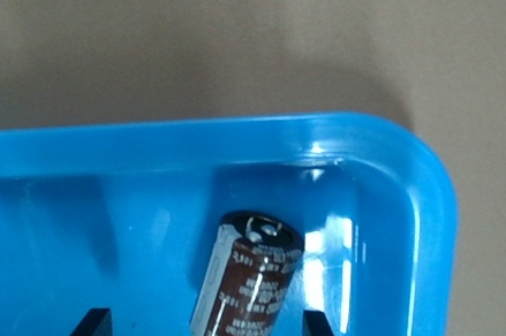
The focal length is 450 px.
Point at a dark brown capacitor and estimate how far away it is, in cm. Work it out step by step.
Location: (249, 288)
Opposite edges: (205, 275), (284, 299)
Size in pixels = √((284 − 205)² + (299 − 275)²) = 83 px
True size ≈ 2.8 cm
Distance from the camera = focal length × true size ÷ size in pixels = 450 × 2.8 ÷ 83 = 15.2 cm
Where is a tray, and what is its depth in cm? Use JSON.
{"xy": [433, 195], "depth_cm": 12.8}
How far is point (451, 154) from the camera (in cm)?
15.8
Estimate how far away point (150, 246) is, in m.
0.173
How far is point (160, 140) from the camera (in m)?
0.128
